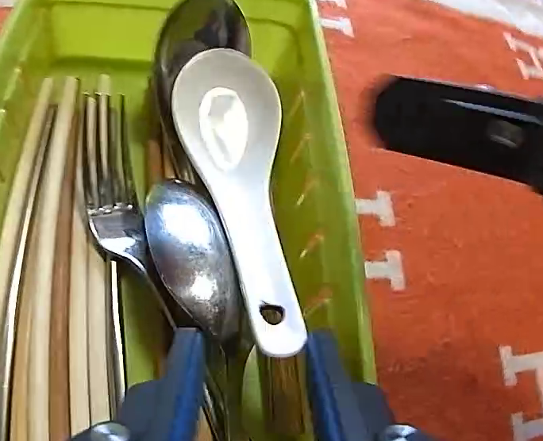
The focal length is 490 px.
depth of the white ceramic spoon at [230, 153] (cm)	16.7
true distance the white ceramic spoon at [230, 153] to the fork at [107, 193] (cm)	4.5
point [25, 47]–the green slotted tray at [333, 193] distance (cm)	12.8
